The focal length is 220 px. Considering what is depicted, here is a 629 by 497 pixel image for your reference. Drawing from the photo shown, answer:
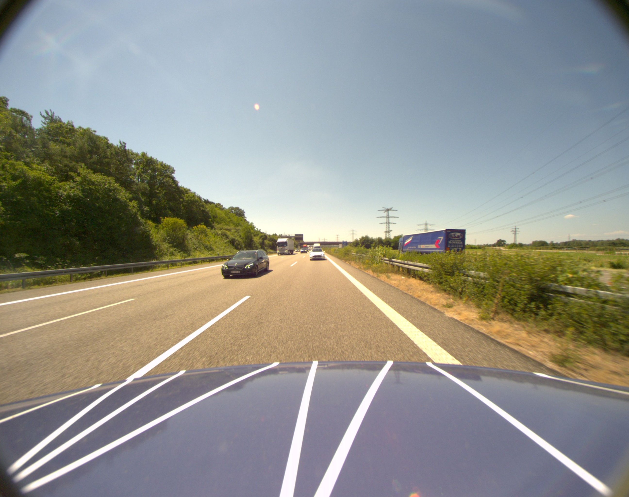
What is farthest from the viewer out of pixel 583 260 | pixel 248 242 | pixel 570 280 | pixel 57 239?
pixel 248 242

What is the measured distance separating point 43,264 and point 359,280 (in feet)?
60.8

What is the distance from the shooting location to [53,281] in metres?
12.9

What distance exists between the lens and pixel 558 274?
3.89 meters

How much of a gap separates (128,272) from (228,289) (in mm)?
14228

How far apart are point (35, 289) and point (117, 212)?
928 cm

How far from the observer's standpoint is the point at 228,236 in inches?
1892

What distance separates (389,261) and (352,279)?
328 centimetres

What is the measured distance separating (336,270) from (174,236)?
82.3ft

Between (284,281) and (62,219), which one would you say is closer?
(284,281)

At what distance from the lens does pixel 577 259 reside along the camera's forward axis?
22.3m

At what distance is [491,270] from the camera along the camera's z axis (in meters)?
5.35

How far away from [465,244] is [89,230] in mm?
35430

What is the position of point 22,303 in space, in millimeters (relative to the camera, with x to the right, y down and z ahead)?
(-10090, 1812, 7598)

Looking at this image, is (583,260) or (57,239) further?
(583,260)

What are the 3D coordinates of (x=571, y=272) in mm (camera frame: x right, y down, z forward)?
(4204, 360, 3635)

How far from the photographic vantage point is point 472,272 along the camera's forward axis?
19.4 feet

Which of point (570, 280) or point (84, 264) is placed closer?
point (570, 280)

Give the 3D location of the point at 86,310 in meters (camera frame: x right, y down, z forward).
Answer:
(-6.81, 1.75, 6.56)

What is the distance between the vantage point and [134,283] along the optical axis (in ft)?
39.8

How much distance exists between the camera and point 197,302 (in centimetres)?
699

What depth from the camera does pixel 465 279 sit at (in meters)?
6.14

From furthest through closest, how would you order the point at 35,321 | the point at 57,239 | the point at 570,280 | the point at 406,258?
the point at 57,239
the point at 406,258
the point at 35,321
the point at 570,280
